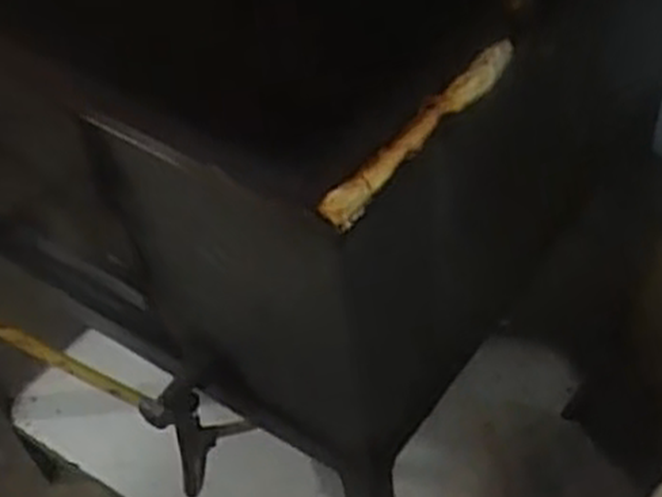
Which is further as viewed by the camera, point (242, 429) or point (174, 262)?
point (242, 429)

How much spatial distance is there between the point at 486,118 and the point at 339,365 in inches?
8.29

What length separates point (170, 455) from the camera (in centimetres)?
127.7

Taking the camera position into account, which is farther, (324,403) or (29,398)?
(29,398)

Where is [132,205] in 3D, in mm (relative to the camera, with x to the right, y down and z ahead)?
(-134, -29, 667)

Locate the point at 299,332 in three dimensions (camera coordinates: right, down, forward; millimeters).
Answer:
(-22, 58, 673)

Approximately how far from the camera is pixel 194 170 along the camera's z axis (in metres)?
0.573

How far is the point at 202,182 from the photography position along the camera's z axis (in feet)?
1.903

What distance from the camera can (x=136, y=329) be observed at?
0.801 metres

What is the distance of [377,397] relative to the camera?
68.2 centimetres

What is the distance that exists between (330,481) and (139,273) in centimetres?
55.8

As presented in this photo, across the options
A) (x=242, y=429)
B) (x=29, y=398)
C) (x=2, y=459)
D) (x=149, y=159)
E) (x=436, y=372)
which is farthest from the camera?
(x=2, y=459)

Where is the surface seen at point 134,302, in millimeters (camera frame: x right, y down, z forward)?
(-153, 42, 769)

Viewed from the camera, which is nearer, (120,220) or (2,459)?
(120,220)

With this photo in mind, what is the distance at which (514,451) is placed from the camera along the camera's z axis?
3.197ft

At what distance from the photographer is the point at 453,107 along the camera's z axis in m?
0.567

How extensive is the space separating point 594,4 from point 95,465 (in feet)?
2.920

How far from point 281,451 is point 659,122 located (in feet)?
3.397

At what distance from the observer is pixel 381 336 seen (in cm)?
64.1

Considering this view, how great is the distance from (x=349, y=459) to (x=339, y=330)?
0.142 meters

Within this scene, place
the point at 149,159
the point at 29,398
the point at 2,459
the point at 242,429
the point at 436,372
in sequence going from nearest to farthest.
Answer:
the point at 149,159 → the point at 436,372 → the point at 242,429 → the point at 29,398 → the point at 2,459

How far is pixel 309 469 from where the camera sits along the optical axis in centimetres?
119.9

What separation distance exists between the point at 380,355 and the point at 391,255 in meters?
0.093
